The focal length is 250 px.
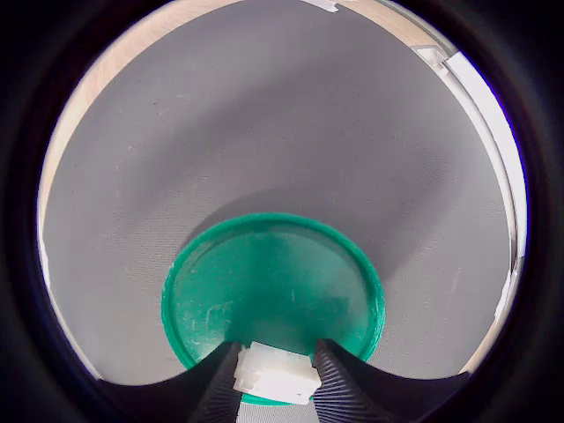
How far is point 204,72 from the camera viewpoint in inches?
3.42

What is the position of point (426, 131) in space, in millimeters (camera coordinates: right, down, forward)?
(71, -43, 94)

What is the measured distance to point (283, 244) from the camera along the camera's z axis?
83mm

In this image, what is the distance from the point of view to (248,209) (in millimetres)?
86

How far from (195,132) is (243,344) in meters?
0.083

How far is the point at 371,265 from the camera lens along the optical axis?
8.5 cm

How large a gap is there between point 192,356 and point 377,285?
8.1 cm

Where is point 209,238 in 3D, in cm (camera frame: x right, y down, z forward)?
(-2.5, 0.7, 8.1)

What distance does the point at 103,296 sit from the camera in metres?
0.078

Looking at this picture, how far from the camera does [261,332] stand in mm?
83

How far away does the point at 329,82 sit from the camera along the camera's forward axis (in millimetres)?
91

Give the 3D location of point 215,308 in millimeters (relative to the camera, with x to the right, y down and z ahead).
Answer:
(-25, 33, 82)

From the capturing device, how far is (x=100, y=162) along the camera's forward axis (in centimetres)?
8.1

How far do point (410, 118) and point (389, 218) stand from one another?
5.2 centimetres

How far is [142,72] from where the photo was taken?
84 millimetres

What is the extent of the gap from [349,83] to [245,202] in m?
0.070

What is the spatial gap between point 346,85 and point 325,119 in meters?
0.024

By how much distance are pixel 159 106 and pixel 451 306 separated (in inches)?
7.01
